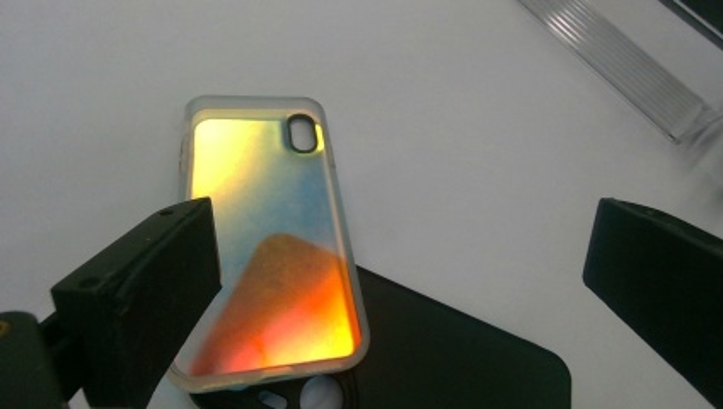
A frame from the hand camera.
The spot at pixel <633, 50> closer than 29 centimetres to the lens?
Answer: no
Looking at this photo, is the iridescent phone case at <273, 247> or the spot at pixel <515, 147> farther from where the picture was taken?
Answer: the spot at pixel <515, 147>
Which is closest to the camera between the spot at pixel <546, 87> and the spot at pixel <358, 249>?
Answer: the spot at pixel <358, 249>
When you look at this picture and think about how far things are from the camera, which would you say is nearer, the spot at pixel <626, 210> or the spot at pixel <522, 79>?
Answer: the spot at pixel <626, 210>
The spot at pixel <563, 65> is how far from the camera in cm? No need to be exact.
Answer: 32 centimetres
